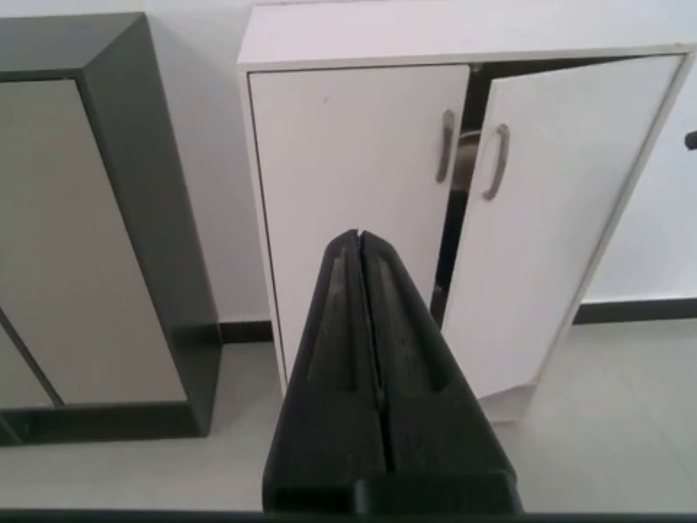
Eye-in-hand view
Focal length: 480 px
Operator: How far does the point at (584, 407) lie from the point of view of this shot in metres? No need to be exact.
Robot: Seen from the camera, the point at (584, 407) lies at a depth of 1.05 m.
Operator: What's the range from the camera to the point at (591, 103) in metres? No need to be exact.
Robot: The z-distance from the camera to the point at (591, 103) is 0.58 m.
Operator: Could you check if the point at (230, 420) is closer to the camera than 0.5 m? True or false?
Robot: False
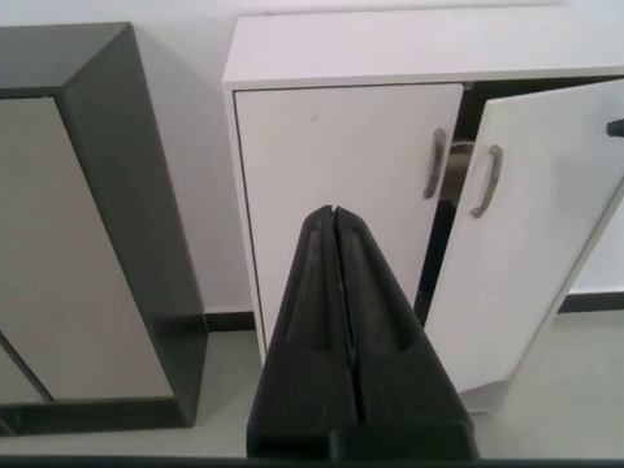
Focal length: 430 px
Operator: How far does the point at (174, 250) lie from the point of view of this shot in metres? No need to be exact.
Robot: Seen from the camera, the point at (174, 250) lies at a depth of 0.84 m.
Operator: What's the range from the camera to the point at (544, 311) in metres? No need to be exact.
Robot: The z-distance from the camera to the point at (544, 311) is 0.72 m.
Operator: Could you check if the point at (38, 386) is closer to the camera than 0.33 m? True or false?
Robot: False
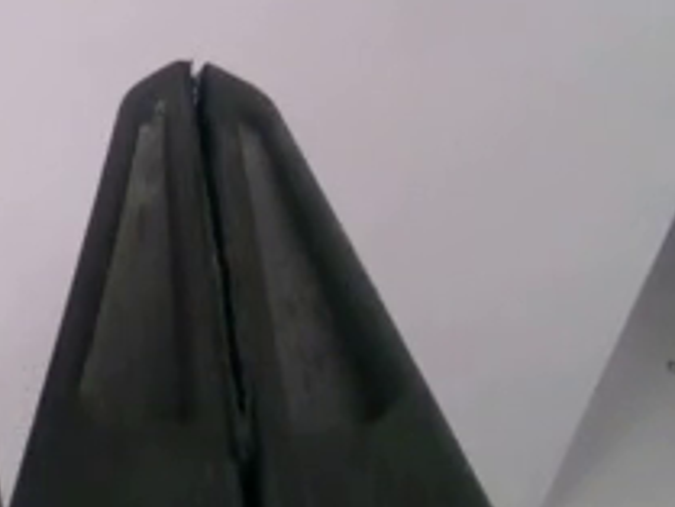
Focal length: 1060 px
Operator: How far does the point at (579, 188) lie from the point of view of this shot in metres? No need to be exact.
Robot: Seen from the camera, the point at (579, 188) lies at a depth of 0.37 m.
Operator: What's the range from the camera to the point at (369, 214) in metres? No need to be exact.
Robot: The z-distance from the camera to the point at (369, 214) is 0.36 m.
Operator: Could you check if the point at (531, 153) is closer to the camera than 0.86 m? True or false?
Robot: True
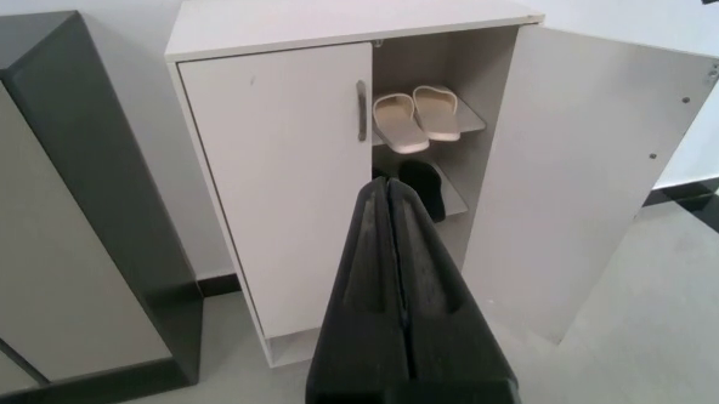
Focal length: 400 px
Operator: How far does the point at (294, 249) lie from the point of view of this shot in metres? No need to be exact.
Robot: Seen from the camera, the point at (294, 249) lies at a depth of 0.71 m.
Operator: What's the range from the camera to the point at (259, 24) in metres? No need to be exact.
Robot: The z-distance from the camera to the point at (259, 24) is 0.55 m.
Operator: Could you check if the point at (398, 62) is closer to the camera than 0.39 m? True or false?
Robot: False
